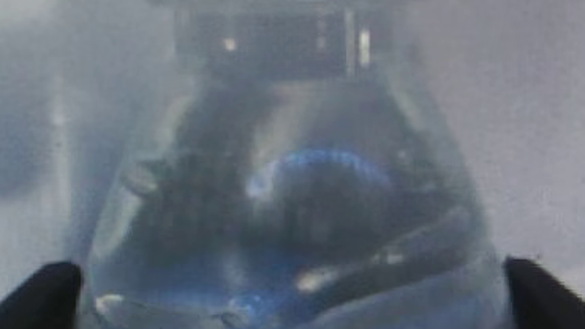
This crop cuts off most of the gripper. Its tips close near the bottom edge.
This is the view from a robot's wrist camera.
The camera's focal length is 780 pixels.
Would moving the gripper 2 centimeters in its pointing direction leave it still before the bottle @ <302, 193>?
A. Yes
B. No
Answer:
B. No
how do i move the hand so it points straight at the bottle @ <302, 193>, left/right and up/down
Answer:
Right: 0.2 centimeters / up: 1.7 centimeters
